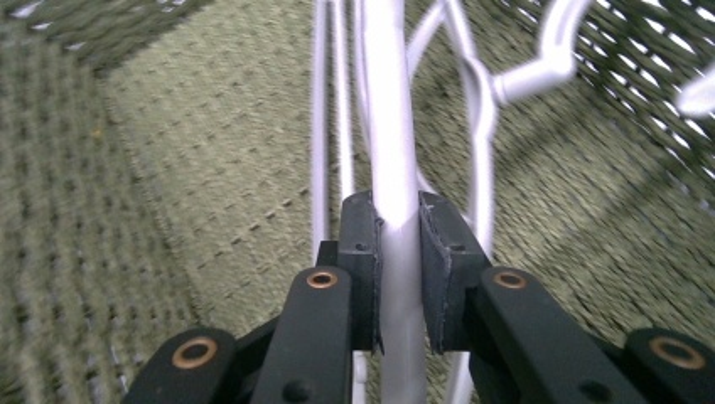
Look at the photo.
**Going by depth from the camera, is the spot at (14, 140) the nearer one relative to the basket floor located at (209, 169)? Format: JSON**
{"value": true}

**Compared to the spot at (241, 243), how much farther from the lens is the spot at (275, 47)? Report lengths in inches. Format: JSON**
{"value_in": 1.4}

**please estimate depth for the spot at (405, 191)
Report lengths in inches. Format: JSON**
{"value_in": 4.0}

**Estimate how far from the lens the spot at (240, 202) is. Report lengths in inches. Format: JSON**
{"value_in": 8.9}

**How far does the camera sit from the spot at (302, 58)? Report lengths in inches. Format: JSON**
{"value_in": 9.7}

